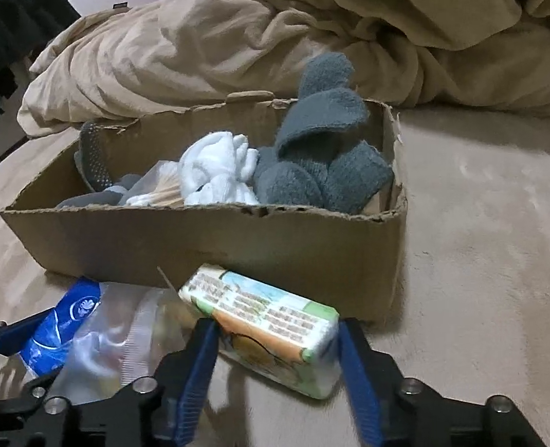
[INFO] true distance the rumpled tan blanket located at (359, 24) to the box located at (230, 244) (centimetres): 33.1
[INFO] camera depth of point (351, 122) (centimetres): 14.1
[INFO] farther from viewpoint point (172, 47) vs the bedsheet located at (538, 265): point (172, 47)
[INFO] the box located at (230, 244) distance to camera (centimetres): 12.3
